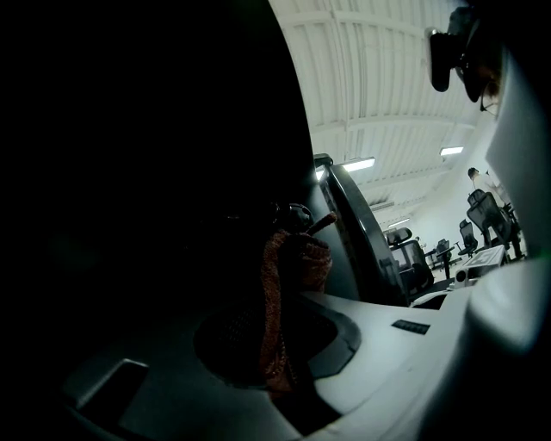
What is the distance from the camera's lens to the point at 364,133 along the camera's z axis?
1.71 metres

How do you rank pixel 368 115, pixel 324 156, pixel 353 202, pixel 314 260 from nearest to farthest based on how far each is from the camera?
pixel 314 260, pixel 353 202, pixel 324 156, pixel 368 115

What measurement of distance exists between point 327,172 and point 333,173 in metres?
0.01

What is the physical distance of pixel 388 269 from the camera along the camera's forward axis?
0.397 feet

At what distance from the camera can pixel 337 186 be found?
0.620 ft

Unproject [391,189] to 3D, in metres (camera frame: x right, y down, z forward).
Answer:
(3.265, -0.811, 2.934)

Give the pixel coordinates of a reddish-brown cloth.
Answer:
[277,327]

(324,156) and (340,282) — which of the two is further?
(324,156)

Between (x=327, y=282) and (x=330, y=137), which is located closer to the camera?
(x=327, y=282)

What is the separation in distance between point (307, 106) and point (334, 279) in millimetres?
2088

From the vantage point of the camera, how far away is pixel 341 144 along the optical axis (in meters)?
1.88

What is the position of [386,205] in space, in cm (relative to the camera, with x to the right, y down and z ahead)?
(343.4, -40.7, 334.3)

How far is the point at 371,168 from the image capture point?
93.82 inches

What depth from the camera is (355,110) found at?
4.624 feet

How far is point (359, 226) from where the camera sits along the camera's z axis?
0.496 feet

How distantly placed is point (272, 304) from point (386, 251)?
0.500 ft

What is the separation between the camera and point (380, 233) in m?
0.15

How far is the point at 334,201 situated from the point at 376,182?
3700mm
